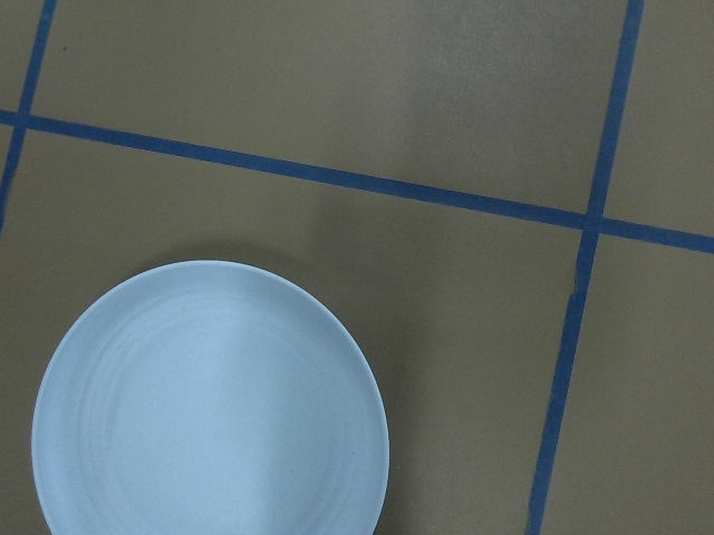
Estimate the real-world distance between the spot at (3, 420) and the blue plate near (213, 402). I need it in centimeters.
15.4 cm.
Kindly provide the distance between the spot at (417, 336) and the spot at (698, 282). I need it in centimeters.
17.6 cm.
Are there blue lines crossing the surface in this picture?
Yes, there are.
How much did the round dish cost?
I can't tell its price from a photo.
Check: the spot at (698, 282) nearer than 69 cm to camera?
Yep.
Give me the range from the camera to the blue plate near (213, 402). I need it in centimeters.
34.0 cm.
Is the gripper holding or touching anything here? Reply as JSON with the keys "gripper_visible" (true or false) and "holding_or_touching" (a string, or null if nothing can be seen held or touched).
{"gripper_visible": false, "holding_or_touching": null}
